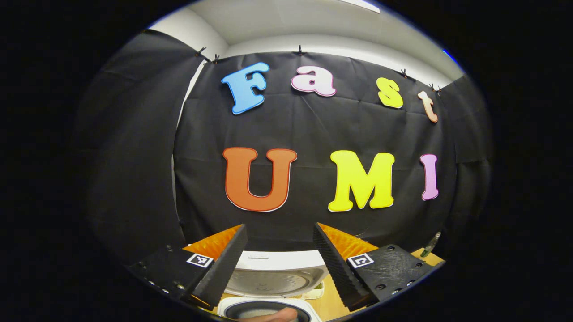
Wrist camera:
> the depth at the spot at pixel (194, 127)? Roughly is fine.
634 millimetres
> Judging from the image, how far is the spot at pixel (194, 127) from the spot at pixel (331, 151)? Roughly is fine.
717 millimetres
> Can you measure the spot at pixel (203, 128) to the spot at pixel (376, 181)? Roughly is fine.
915 millimetres
> Give me the range from the camera to the spot at pixel (331, 151). Roughly is fine.
614 millimetres
> Compute the depth of the spot at pixel (376, 181) in camera coordinates. Roughly is fine.
581 millimetres
